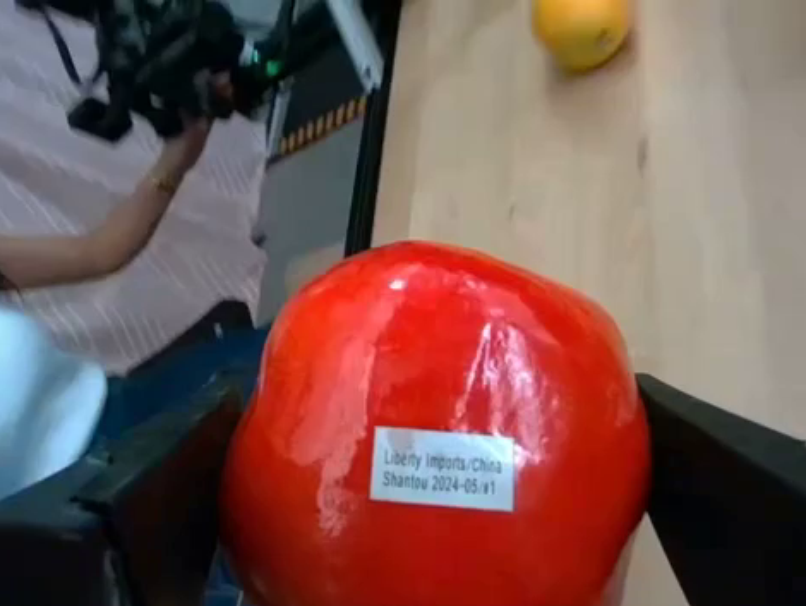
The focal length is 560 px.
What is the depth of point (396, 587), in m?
0.07
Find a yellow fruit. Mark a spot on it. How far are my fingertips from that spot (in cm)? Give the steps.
Where the fingertips would meet: pixel (432, 407), depth ≈ 10.9 cm
Yellow fruit: pixel (580, 26), depth ≈ 34.8 cm
Ahead = object depth − fingertip depth = 34.8 − 10.9 = 23.9 cm
Right of the fingertips ≈ 11.7 cm
Down from the fingertips ≈ -19.9 cm
Distance = √(ahead² + right² + down²) = √(23.9² + 11.7² + (-19.9)²) = 33.2 cm
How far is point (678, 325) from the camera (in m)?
0.28
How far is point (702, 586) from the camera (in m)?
0.08
